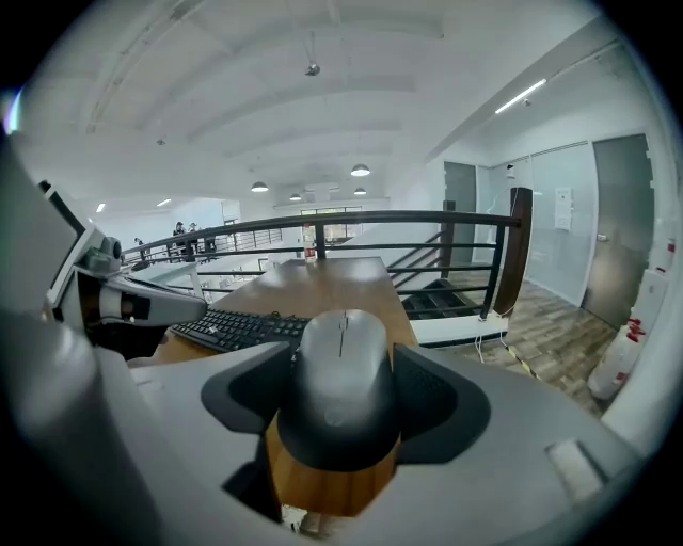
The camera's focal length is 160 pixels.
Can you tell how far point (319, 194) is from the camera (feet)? 21.5 feet
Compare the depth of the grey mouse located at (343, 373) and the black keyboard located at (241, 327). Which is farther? The black keyboard
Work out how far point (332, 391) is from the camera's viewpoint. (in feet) 0.2 feet
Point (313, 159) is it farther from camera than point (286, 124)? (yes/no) Yes
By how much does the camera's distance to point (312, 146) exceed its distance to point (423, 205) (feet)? 2.6 feet
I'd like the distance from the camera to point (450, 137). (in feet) 5.2 feet
